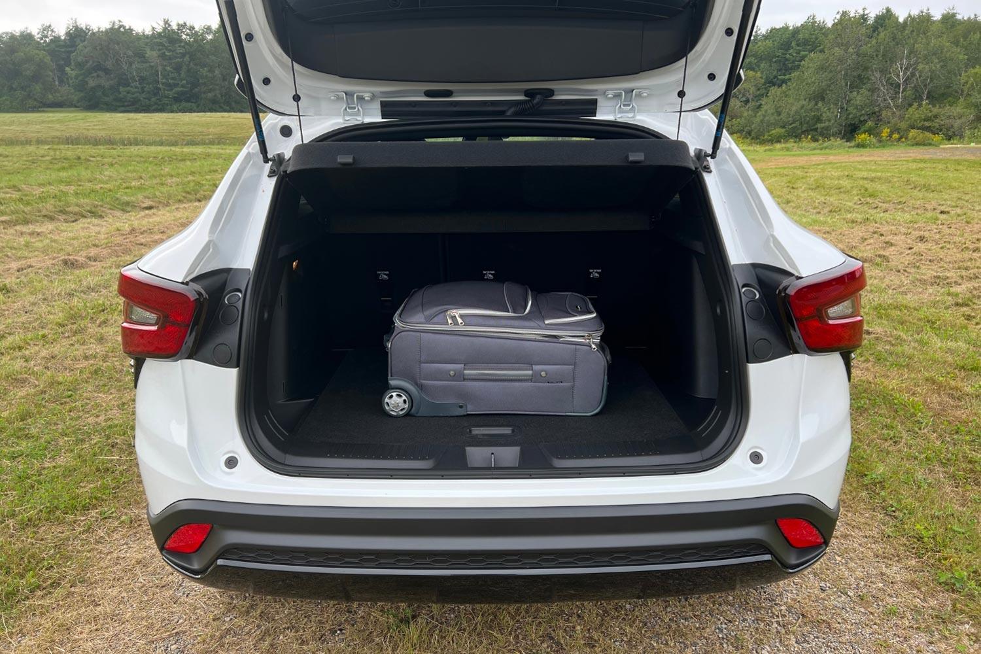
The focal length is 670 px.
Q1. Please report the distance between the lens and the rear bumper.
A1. 4.5ft

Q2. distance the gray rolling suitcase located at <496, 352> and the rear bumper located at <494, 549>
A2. 2.4ft

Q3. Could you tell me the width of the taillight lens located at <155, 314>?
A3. 0.7ft

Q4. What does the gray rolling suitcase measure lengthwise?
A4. 2.1ft

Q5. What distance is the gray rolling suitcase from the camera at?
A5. 6.5ft

